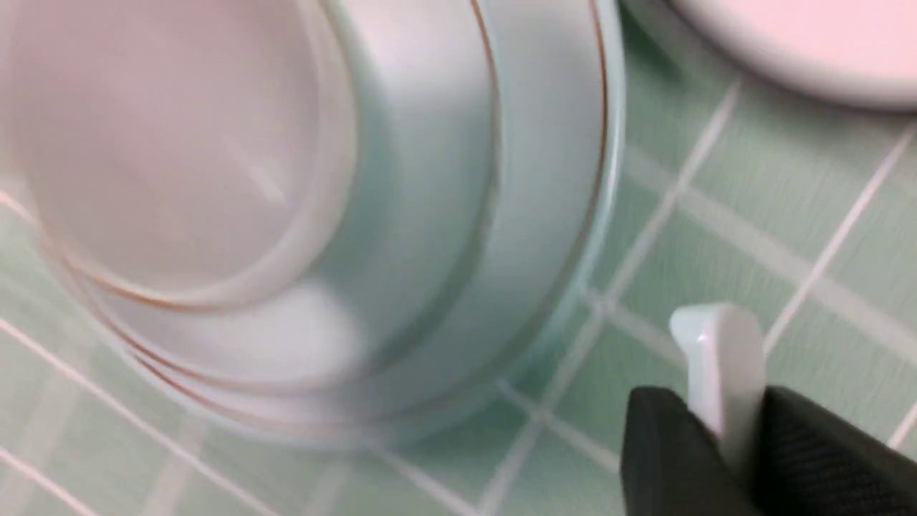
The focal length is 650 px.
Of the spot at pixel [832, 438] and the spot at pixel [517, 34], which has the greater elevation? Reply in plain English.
It's the spot at pixel [832, 438].

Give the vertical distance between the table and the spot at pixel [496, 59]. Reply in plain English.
It's 1.5 centimeters up.

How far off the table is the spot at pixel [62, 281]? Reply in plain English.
It's 0.0 centimeters up.

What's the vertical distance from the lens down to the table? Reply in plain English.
It's 20.6 centimeters up.

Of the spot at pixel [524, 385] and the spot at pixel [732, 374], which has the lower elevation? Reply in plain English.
The spot at pixel [524, 385] is lower.

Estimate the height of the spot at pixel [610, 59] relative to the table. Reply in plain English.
It's 2.3 centimeters up.

